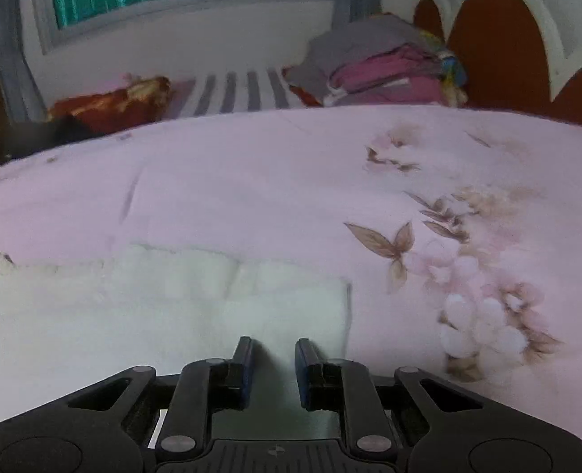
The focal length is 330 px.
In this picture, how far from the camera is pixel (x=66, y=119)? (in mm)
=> ~893 millimetres
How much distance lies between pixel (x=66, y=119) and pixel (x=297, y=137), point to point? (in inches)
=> ~39.3 inches
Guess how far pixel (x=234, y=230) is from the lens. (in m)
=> ~0.226 metres
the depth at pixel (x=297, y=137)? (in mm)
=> ~327 millimetres
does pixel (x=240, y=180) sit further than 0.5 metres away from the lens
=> No
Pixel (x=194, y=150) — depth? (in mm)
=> ~312 millimetres
